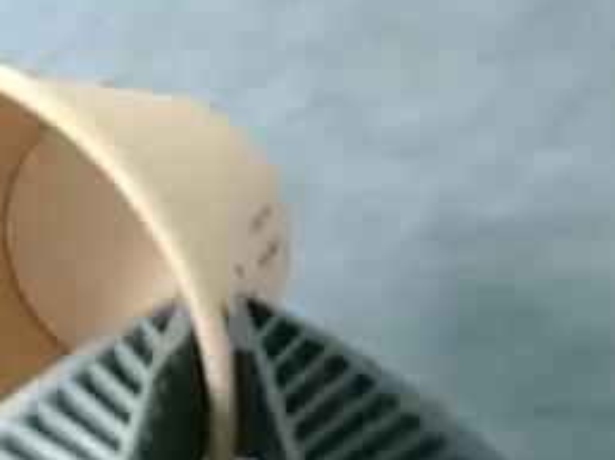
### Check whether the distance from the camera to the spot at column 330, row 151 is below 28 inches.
Yes

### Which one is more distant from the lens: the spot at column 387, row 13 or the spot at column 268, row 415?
The spot at column 387, row 13

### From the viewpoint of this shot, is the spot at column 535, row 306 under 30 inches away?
Yes

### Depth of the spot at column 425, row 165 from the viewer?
12.4 inches

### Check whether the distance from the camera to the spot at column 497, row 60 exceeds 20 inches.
No

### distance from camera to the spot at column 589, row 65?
12.5 inches

